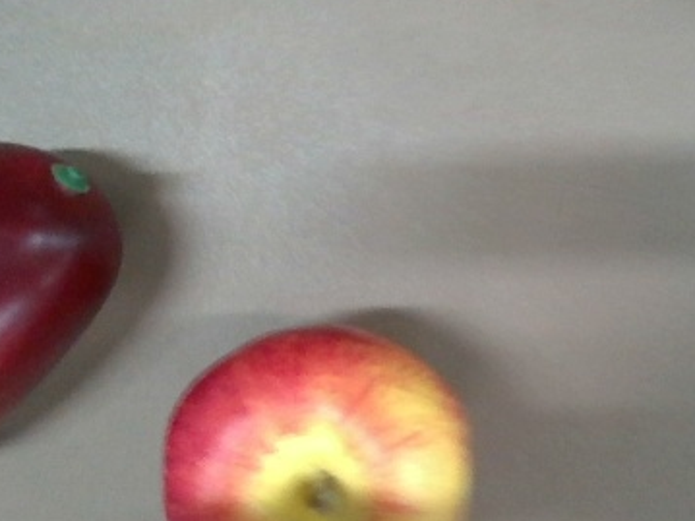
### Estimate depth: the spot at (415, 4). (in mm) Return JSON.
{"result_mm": 213}

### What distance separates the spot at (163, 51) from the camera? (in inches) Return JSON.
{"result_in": 8.9}

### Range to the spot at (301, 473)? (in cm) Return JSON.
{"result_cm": 16.9}

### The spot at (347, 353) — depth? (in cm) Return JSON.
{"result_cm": 18.2}

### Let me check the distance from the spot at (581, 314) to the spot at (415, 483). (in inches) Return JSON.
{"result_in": 3.1}

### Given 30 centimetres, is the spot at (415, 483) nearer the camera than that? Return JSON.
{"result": true}

